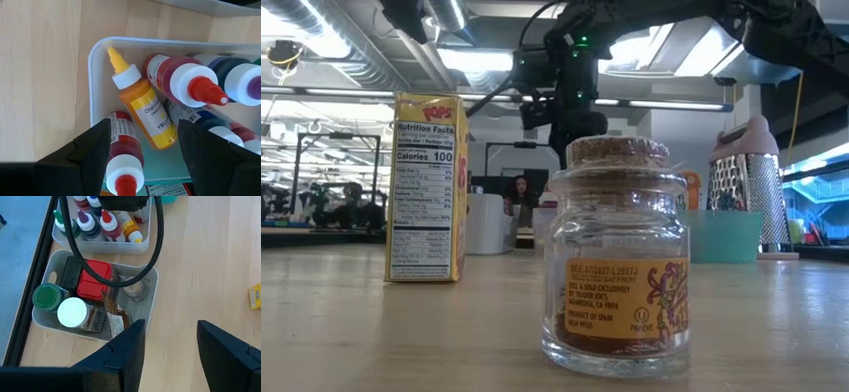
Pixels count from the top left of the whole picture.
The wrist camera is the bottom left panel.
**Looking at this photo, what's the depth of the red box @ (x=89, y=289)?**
34.1 centimetres

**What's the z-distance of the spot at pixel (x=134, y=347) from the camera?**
7.4 centimetres

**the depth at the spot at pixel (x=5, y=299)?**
140.8 centimetres

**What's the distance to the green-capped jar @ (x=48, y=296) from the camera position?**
31.8 centimetres

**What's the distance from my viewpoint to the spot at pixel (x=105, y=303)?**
30.0 centimetres

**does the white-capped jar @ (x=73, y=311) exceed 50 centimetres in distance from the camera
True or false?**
False

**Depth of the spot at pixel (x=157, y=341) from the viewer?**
38.5 centimetres

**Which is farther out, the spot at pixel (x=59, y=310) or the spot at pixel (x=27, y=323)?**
The spot at pixel (x=27, y=323)

